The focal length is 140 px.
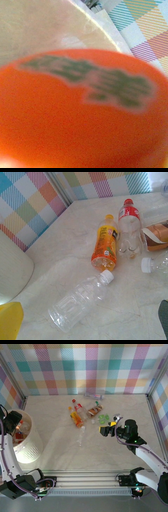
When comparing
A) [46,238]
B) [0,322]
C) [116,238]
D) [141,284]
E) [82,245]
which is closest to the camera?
[0,322]

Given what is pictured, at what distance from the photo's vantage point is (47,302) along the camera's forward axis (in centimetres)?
40.5

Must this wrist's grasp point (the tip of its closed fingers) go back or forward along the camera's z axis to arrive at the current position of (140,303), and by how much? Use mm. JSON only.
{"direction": "forward", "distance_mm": 182}

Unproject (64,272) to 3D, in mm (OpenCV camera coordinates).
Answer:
(-63, 55, 454)

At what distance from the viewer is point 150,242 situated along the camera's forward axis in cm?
29.7

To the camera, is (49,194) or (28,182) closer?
(28,182)

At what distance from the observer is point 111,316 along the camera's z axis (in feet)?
0.94

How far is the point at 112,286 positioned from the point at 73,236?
12.27 inches

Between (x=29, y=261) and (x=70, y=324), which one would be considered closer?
(x=70, y=324)

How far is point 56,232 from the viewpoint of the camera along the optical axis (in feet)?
2.23

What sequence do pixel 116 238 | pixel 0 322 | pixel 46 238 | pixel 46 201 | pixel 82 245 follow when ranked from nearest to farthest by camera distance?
pixel 0 322
pixel 116 238
pixel 82 245
pixel 46 238
pixel 46 201

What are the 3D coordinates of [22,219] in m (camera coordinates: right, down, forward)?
(-0.324, -0.193, 0.735)

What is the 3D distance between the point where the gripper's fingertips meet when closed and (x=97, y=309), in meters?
0.24

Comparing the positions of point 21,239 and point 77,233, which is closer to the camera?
point 77,233

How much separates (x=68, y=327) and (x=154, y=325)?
180 mm

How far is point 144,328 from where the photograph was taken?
0.801 feet

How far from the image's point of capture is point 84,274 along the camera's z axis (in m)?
0.41

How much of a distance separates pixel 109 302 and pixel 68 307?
93 mm

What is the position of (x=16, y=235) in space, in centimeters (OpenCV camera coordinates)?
(-35.7, -10.6, 73.0)

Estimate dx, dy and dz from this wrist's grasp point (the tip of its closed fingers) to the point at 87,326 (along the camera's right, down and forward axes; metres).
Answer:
(0.003, 0.119, 0.207)

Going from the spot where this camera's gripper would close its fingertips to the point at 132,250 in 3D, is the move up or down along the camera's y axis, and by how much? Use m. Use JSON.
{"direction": "up", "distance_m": 0.047}

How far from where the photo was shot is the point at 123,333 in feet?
0.84

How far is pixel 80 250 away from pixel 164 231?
0.27 meters

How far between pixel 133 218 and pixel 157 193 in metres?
0.20

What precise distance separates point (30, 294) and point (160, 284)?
395 millimetres

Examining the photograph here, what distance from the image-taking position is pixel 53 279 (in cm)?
46.1

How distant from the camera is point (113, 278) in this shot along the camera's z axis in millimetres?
345
